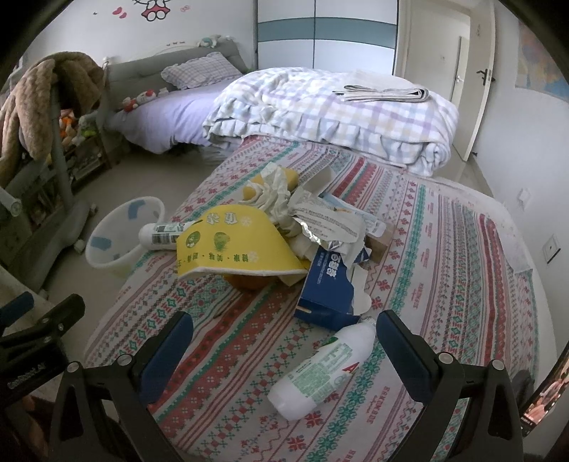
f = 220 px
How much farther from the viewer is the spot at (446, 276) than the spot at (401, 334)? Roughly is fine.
168 mm
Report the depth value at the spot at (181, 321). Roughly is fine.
90 mm
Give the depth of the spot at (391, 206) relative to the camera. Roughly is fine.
348 mm
